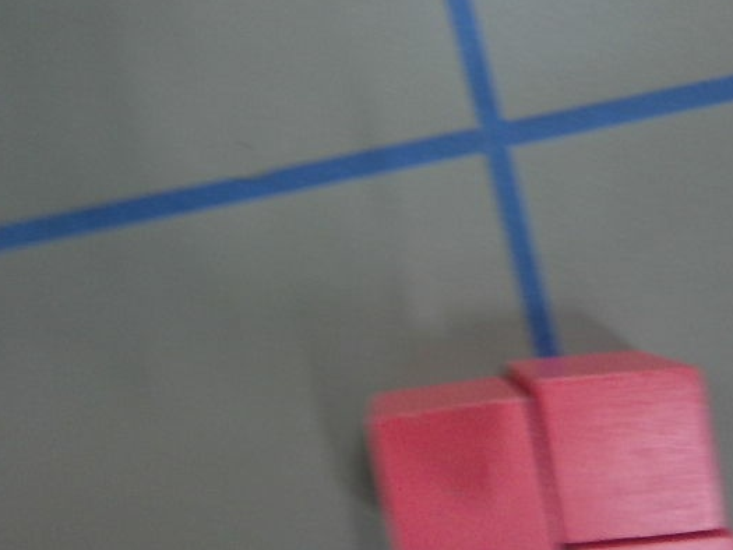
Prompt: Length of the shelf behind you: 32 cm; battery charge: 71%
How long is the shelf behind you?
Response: 32 cm

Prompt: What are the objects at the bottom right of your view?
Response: Red blocks

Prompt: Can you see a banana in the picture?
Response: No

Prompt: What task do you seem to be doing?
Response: Handling or stacking blocks

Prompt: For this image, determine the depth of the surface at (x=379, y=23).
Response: 27.0 centimetres, roughly.

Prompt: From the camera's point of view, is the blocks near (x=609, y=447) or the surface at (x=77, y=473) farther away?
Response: That's the surface at (x=77, y=473).

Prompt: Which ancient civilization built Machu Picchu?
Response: The Inca

